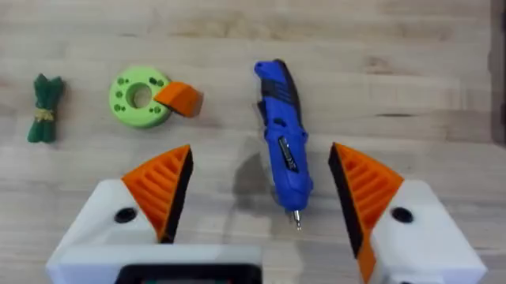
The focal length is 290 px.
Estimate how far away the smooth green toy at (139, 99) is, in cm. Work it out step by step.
True size ≈ 8.7 cm
Edge pixels: (139, 66), (139, 127)
Apparent size = 127 - 66 = 61 px
Distance = focal length * true size / apparent size = 290 * 8.7 / 61 = 41.4 cm
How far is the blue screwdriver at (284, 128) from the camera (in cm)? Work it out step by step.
True size ≈ 19.7 cm
Edge pixels: (270, 61), (301, 210)
Apparent size = sqrt((301 - 270)^2 + (210 - 61)^2) = 152 px
Distance = focal length * true size / apparent size = 290 * 19.7 / 152 = 37.6 cm
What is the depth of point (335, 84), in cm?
40.9
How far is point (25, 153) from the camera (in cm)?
42.5
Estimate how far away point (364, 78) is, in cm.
40.8
